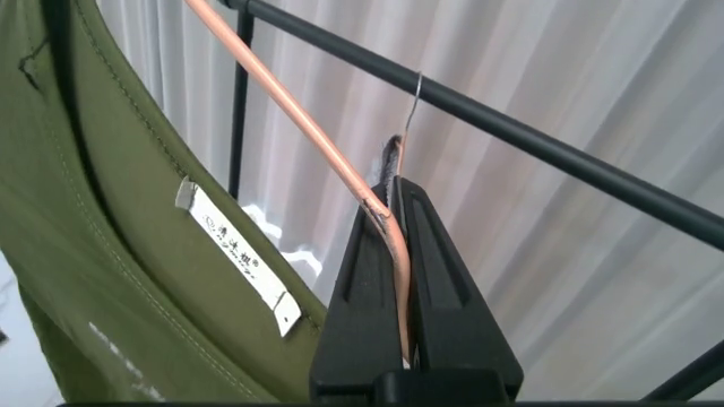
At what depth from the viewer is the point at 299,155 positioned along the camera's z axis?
4.755 ft

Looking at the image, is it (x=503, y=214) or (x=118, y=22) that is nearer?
(x=503, y=214)

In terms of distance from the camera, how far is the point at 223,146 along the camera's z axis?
1700mm

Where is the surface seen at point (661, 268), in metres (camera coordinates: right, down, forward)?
(0.743, 0.163, 0.896)

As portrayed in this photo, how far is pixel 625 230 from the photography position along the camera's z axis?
0.903 metres

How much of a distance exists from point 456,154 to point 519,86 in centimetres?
26.1

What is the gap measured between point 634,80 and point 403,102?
57.3cm

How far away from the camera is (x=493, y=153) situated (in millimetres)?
1016

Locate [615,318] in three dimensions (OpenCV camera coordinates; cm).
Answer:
(71.2, 32.2, 101.1)

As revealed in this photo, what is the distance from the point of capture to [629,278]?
0.947 metres

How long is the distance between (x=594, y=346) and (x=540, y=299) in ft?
0.664

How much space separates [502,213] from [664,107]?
443mm

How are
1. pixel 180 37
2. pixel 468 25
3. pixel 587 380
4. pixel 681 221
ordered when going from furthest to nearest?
pixel 180 37, pixel 587 380, pixel 468 25, pixel 681 221

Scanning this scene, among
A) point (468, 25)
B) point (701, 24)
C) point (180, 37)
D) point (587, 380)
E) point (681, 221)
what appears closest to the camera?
point (681, 221)

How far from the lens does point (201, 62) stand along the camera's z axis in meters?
1.573

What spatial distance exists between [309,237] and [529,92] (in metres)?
1.108

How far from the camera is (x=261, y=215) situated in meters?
1.798

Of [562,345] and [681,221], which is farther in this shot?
[562,345]

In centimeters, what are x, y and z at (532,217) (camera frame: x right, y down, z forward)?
(48.2, 4.2, 102.6)

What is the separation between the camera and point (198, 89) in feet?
5.453

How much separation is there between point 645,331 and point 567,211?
394 millimetres

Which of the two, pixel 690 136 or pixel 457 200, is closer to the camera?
pixel 690 136

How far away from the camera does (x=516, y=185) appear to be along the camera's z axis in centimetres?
101.7
